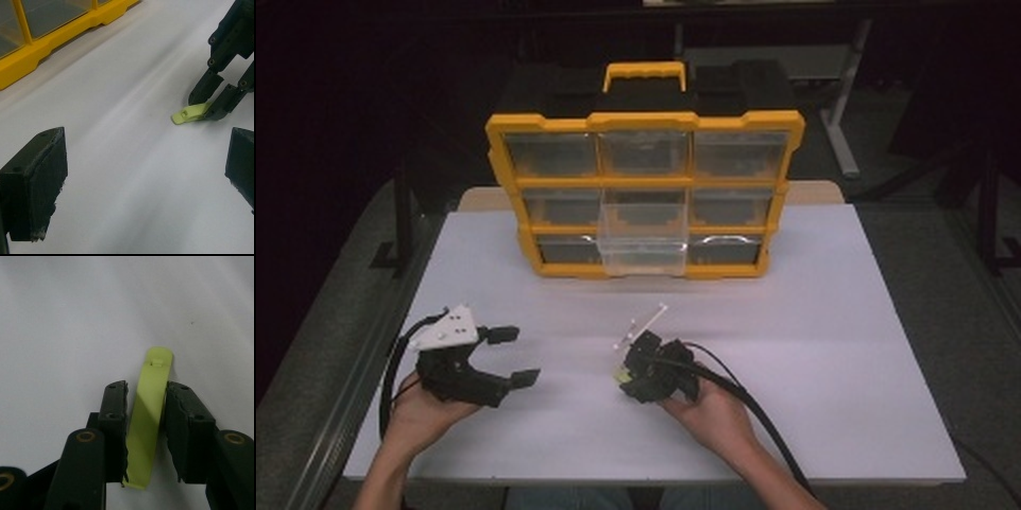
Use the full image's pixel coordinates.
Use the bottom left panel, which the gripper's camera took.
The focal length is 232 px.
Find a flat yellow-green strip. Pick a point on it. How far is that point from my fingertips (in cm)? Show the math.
Where the fingertips would meet: pixel (141, 395), depth: about 11.2 cm
Flat yellow-green strip: pixel (149, 409), depth: about 8.9 cm
Forward = object depth - fingertip depth = 8.9 - 11.2 = -2.3 cm
Right of the fingertips: about 0.1 cm
Down from the fingertips: about 0.4 cm
Straight-line distance = sqrt(forward^2 + right^2 + down^2) = sqrt((-2.3)^2 + 0.1^2 + 0.4^2) = 2.3 cm
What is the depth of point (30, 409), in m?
0.120
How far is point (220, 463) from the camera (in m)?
0.061
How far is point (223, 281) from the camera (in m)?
0.133
